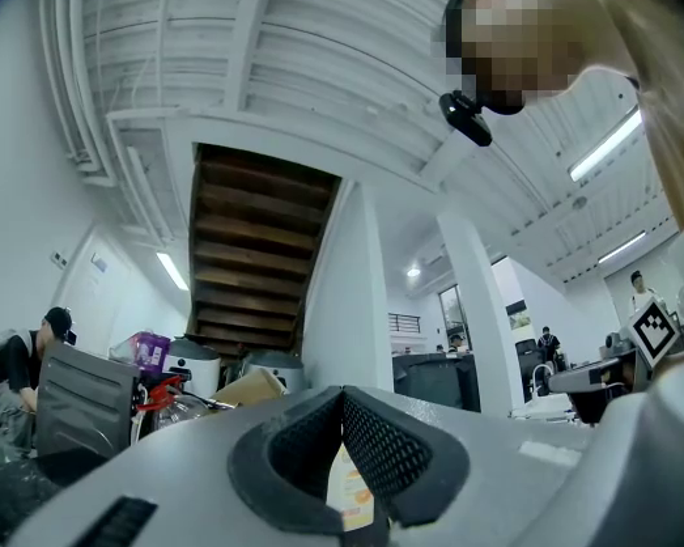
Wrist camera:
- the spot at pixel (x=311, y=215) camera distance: 1.866 metres.
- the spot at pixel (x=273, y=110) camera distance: 1.292 metres.
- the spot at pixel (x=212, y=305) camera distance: 2.077 metres.
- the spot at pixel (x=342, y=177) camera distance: 1.702 metres.
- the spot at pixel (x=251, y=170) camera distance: 1.528 metres.
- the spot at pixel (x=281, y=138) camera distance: 1.262 metres.
